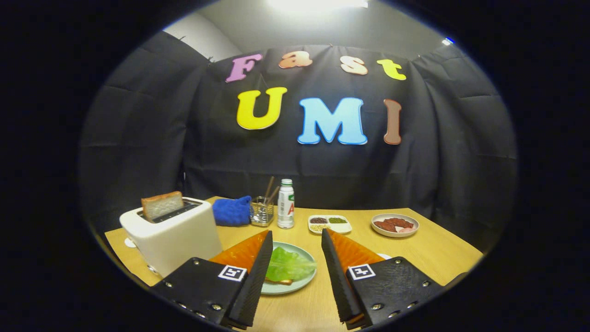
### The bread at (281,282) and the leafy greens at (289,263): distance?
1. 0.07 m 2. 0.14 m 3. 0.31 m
1.

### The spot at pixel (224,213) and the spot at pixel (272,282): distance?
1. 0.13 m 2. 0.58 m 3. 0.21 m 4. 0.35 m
4.

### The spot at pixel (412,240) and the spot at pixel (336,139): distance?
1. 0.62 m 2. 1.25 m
1.

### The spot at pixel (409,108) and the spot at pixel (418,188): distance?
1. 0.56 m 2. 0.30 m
1.

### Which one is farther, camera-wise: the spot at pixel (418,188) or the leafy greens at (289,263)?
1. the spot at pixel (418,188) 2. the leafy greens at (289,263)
1.

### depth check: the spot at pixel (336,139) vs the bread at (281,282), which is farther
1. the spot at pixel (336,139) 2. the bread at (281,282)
1.

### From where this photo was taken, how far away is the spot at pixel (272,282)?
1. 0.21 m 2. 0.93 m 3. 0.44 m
1.

